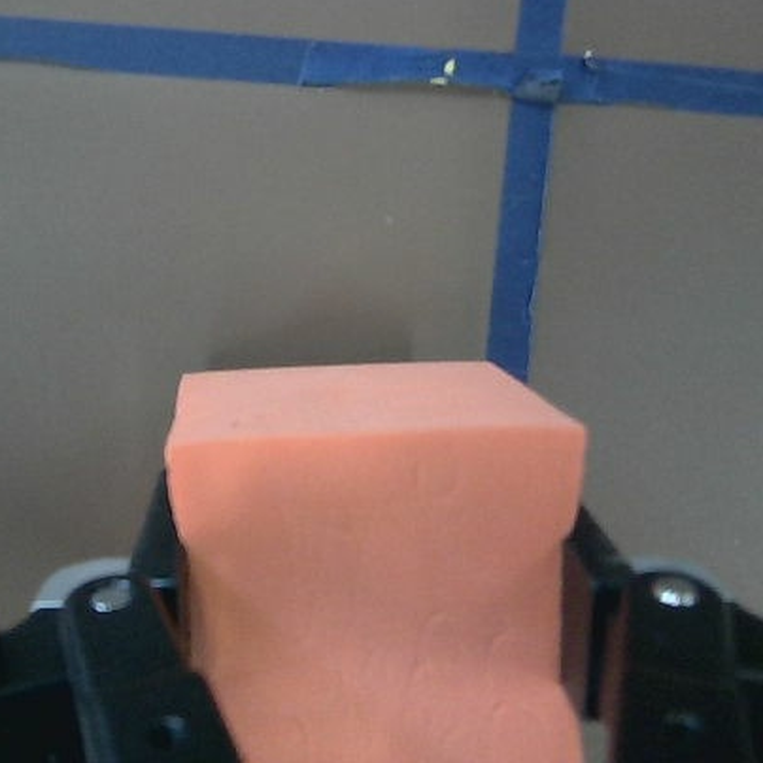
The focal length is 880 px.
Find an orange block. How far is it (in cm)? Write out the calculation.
Position in the image: (376, 516)
Edges: (187, 562), (559, 562)
Apparent size = 559 - 187 = 372 px
Actual size: about 5.5 cm
Depth = focal length * actual size / apparent size = 880 * 5.5 / 372 = 13.0 cm
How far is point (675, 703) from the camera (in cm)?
8.3
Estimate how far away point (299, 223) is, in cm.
19.1
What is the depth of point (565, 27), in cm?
19.0
